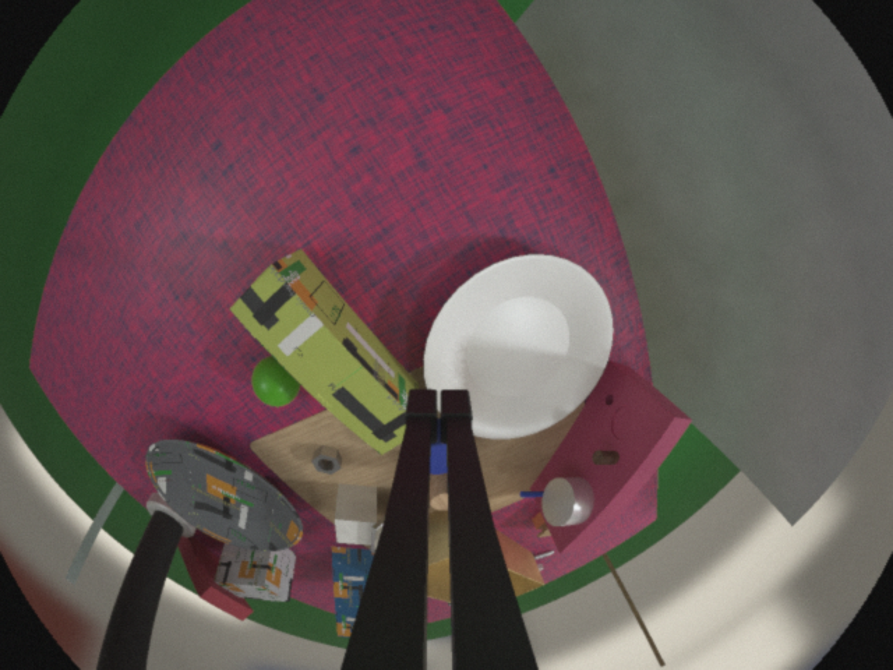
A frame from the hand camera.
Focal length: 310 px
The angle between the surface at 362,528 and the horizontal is 2°.
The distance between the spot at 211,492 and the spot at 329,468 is 19.5 centimeters.
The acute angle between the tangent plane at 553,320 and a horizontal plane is 0°.
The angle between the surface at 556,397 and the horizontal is 27°.
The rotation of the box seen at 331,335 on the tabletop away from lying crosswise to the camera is 55°.
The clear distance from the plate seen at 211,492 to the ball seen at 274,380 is 8.7 centimeters.
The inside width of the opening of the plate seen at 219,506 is 20.4 centimeters.
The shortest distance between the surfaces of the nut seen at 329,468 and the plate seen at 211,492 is 4.9 centimeters.
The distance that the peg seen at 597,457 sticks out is 2.4 centimeters.
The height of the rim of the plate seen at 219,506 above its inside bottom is 2.7 centimeters.
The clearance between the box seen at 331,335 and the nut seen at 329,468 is 6.9 centimeters.
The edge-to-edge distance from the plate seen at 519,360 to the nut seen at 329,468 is 11.1 centimeters.
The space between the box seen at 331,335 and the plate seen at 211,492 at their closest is 14.0 centimeters.
